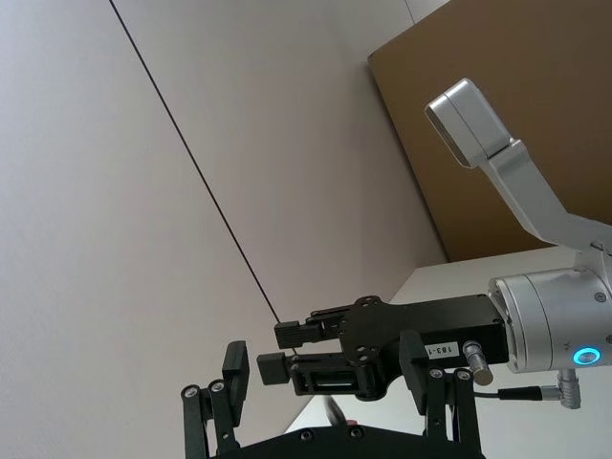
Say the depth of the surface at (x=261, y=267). 0.595 m
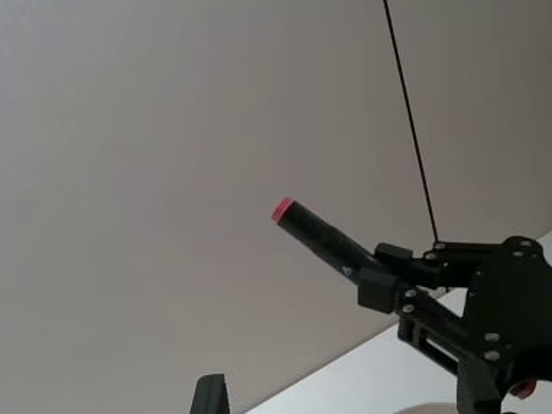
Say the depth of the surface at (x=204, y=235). 0.506 m
